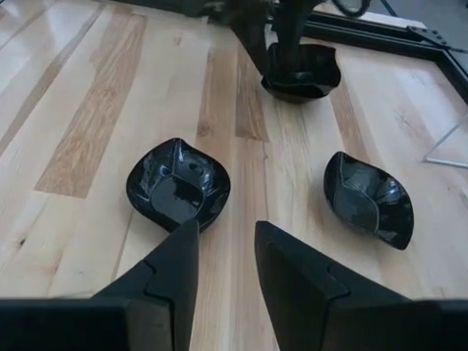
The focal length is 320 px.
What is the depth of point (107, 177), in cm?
30.0
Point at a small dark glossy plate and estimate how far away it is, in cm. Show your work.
Position in the image: (178, 180)
Edges: (139, 161), (220, 213)
Size in pixels = sqrt((220 - 139)^2 + (213 - 161)^2) = 96 px
Actual size: about 8.5 cm
Distance from the camera = focal length * actual size / size in pixels = 320 * 8.5 / 96 = 28.3 cm
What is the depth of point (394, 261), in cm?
28.6
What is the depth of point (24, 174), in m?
0.29
